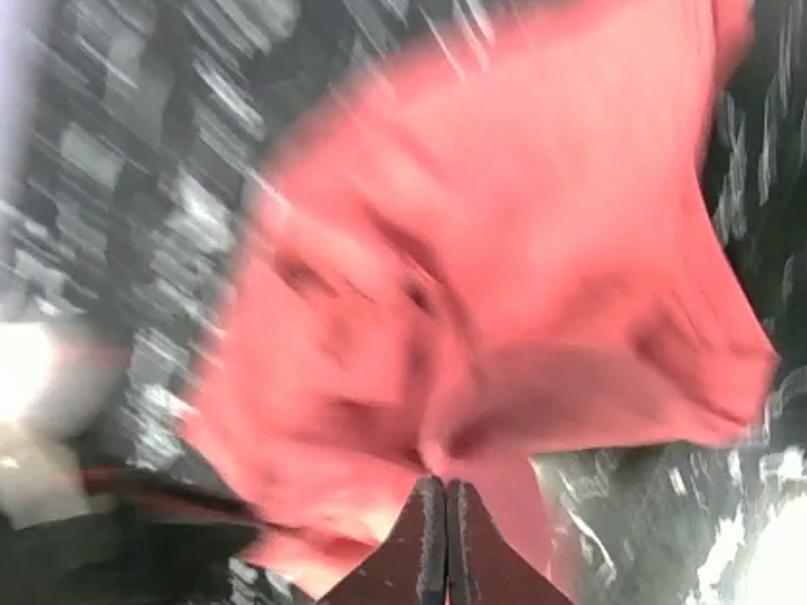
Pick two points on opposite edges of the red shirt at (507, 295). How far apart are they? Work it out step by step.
Actual size: about 26.5 cm
Edges: (400, 57), (577, 449)
Apparent size = sqrt((577 - 400)^2 + (449 - 57)^2) = 430 px
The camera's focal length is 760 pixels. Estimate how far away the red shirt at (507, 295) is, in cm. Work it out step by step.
Depth = focal length * actual size / apparent size = 760 * 26.5 / 430 = 46.8 cm
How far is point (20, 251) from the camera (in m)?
0.656
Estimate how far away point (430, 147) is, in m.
0.448
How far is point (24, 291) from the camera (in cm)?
65.7
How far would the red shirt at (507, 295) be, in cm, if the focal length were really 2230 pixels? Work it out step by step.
Depth = focal length * actual size / apparent size = 2230 * 26.5 / 430 = 137.4 cm
